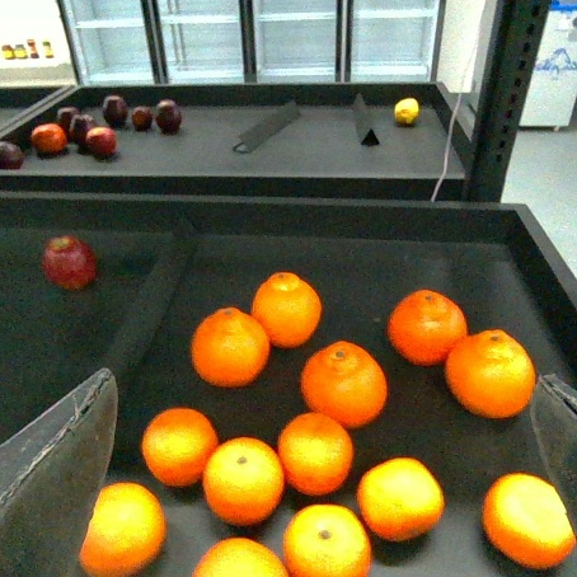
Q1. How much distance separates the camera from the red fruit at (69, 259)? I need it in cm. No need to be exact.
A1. I'd estimate 79 cm.

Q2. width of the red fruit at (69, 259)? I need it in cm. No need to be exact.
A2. That'd be about 8 cm.

